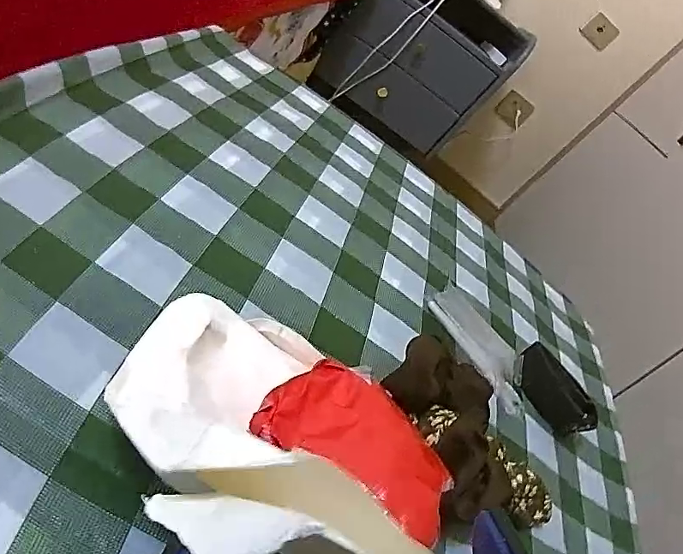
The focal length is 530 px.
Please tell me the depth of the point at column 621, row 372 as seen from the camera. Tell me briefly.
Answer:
68.6cm.
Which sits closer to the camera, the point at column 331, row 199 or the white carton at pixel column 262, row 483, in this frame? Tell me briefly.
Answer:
The white carton at pixel column 262, row 483 is closer.
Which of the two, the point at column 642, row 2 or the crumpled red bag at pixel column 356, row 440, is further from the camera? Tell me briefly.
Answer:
The farther one is the point at column 642, row 2.
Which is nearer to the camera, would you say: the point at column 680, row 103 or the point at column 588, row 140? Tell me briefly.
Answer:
The point at column 680, row 103 is nearer the lens.
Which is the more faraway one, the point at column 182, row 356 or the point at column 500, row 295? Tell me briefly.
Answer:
the point at column 500, row 295
